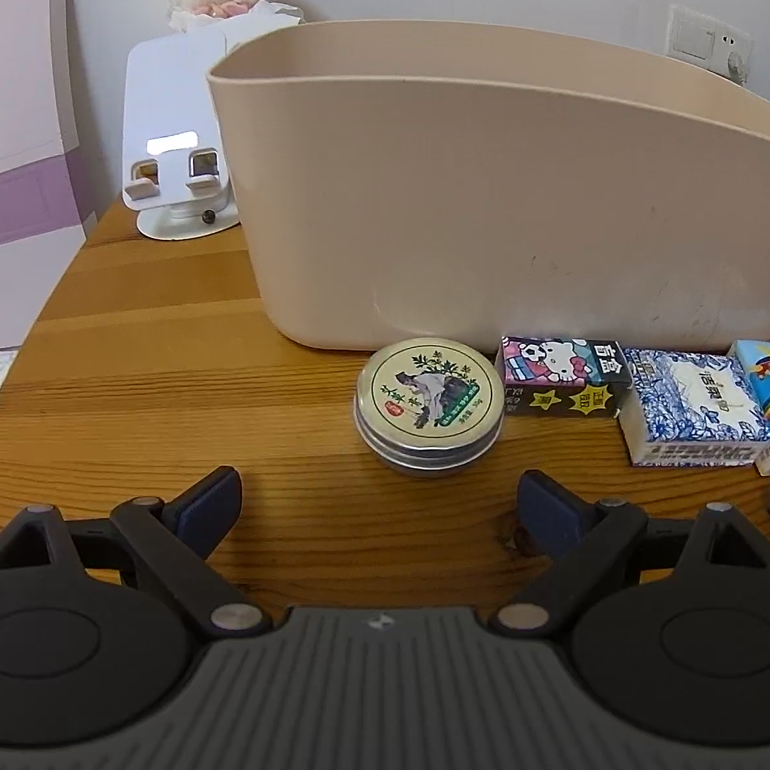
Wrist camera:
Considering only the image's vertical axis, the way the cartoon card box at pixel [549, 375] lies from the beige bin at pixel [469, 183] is down.
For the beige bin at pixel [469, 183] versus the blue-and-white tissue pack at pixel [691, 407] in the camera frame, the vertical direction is up.
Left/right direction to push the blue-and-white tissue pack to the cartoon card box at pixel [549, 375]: left.
